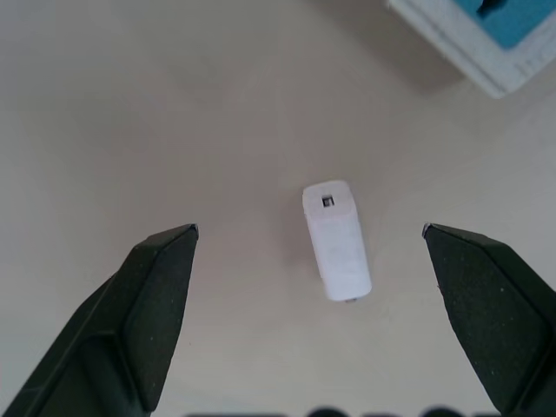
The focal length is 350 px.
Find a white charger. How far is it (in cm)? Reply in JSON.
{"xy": [337, 241], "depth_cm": 14.0}
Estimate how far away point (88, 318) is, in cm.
6.1
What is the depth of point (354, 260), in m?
0.143
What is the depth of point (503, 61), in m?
0.105
